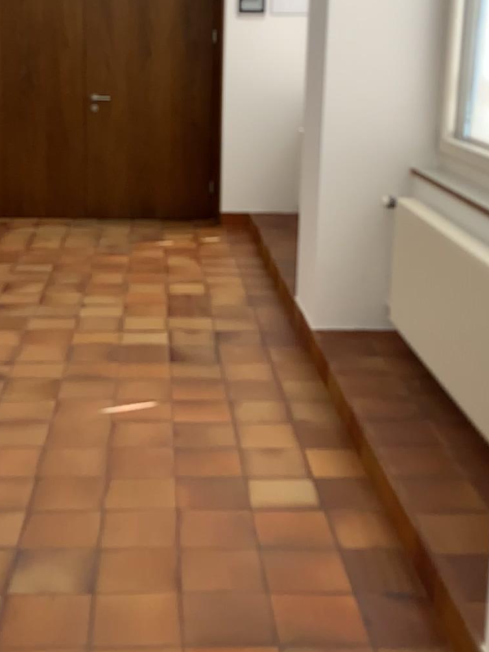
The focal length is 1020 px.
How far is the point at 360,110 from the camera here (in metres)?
4.84

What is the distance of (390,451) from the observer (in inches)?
146

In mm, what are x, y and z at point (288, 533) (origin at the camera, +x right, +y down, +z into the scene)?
(137, 658, 3324)

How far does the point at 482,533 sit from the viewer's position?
10.3ft

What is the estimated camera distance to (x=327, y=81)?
4797 millimetres

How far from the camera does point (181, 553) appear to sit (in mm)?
3172

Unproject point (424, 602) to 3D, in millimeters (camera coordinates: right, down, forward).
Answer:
(505, 774, 2984)

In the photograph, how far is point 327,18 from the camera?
4.72 meters

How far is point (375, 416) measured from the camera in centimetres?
405

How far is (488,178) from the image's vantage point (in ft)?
14.2

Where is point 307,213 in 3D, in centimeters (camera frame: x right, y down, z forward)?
(31, -55, 496)

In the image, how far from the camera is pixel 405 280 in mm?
4621
